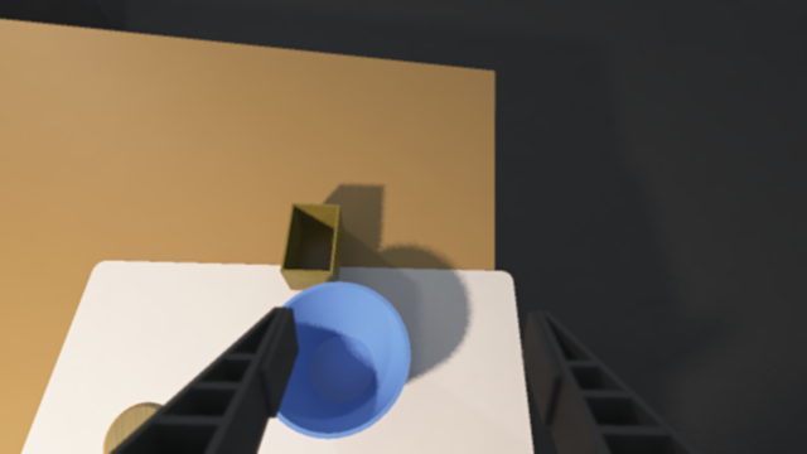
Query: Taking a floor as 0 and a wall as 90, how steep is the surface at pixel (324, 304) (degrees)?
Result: 68°.
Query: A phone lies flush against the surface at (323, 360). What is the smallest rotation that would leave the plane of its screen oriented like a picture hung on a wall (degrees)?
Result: 90°.
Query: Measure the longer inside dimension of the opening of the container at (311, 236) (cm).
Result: 8.5 centimeters.
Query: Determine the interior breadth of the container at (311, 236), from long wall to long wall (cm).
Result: 5.4 centimeters.
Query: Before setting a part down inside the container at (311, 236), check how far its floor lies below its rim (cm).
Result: 5.9 centimeters.
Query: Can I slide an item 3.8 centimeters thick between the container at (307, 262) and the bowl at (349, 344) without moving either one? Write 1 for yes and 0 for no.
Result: 0
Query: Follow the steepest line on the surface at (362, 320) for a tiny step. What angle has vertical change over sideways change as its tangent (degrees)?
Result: 65°.
